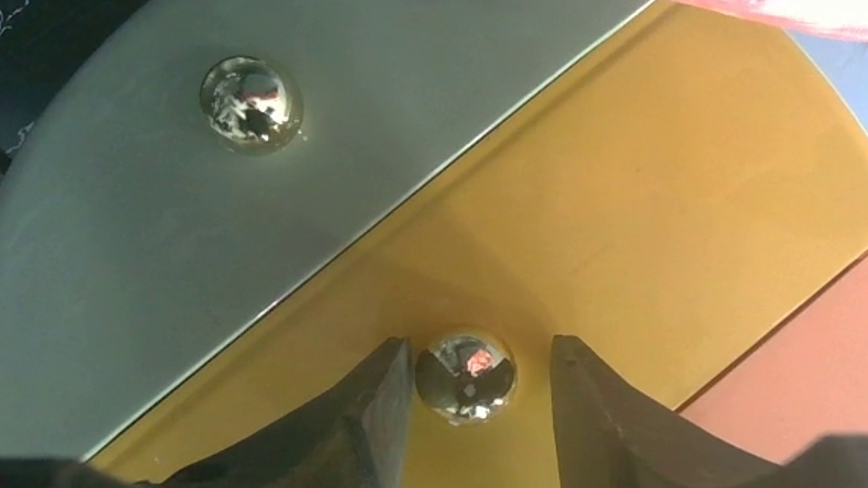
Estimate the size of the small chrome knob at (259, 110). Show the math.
Real size ≈ 2.1 cm
Opposite edges: (213, 69), (291, 138)
Apparent size = √((291 - 213)² + (138 - 69)²) = 104 px
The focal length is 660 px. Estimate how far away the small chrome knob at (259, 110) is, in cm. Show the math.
Depth = focal length × real size / apparent size = 660 × 2.1 / 104 = 13.3 cm
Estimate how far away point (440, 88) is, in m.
0.15
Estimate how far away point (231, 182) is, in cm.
15.0
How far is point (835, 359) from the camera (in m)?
0.15
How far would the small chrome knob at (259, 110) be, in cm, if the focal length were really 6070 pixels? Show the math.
Depth = focal length × real size / apparent size = 6070 × 2.1 / 104 = 122.6 cm
